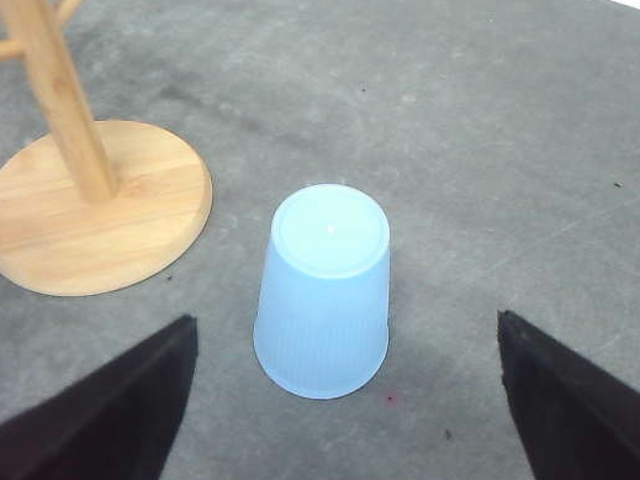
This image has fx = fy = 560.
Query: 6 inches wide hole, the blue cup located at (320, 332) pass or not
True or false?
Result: true
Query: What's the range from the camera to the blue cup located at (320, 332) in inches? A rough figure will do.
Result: It's about 11 inches away.
